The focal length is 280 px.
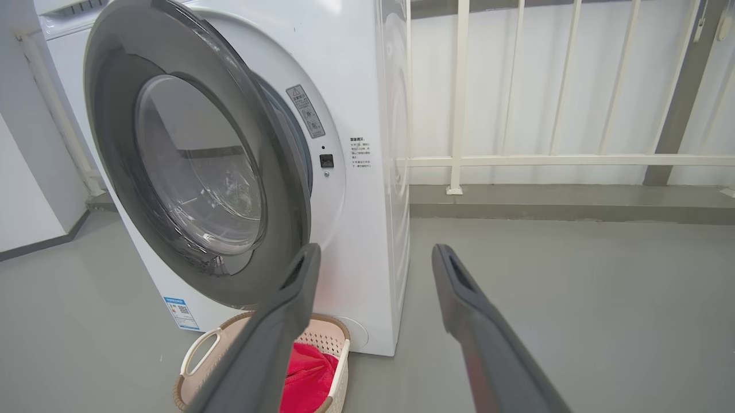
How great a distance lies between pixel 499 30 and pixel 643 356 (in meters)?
1.271

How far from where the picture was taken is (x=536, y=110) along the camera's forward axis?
1.254 metres

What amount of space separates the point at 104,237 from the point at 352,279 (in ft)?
5.703

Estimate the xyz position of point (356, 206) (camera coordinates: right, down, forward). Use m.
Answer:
(-0.016, -0.044, 0.497)

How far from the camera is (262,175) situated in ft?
1.230

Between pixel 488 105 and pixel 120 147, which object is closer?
pixel 120 147

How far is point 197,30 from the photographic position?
1.030 feet

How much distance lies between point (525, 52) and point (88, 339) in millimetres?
1932

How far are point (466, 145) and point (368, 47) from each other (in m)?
1.143

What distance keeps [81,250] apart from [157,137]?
1418mm

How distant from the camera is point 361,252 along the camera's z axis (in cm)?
54.1

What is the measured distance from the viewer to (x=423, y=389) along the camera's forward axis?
61.1 cm

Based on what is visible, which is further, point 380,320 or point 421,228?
point 421,228

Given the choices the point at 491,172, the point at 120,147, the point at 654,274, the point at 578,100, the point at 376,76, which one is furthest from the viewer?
the point at 491,172

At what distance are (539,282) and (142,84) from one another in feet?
3.631

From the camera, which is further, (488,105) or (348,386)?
(488,105)

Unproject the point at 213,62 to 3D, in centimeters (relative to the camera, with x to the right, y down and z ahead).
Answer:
(-17.7, -19.8, 32.1)

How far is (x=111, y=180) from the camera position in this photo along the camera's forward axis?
54.7 cm

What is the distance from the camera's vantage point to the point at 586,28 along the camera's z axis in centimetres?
107.6

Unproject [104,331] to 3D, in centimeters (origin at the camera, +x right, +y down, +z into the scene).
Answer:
(-82.8, 31.9, 86.1)

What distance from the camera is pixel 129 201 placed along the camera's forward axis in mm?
568

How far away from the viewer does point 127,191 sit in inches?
22.09

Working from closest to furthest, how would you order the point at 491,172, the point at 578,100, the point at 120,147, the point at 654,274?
the point at 120,147 < the point at 654,274 < the point at 578,100 < the point at 491,172
